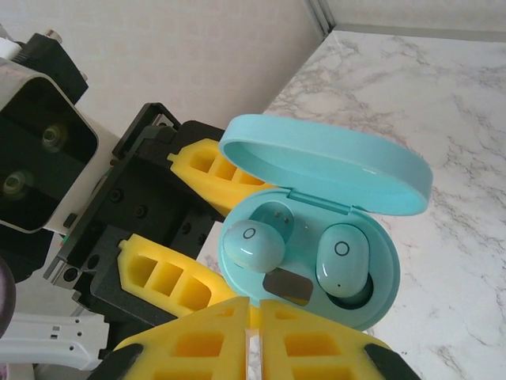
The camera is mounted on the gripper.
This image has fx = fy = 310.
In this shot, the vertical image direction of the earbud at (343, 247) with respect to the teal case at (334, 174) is down.
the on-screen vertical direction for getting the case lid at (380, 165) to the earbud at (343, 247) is down
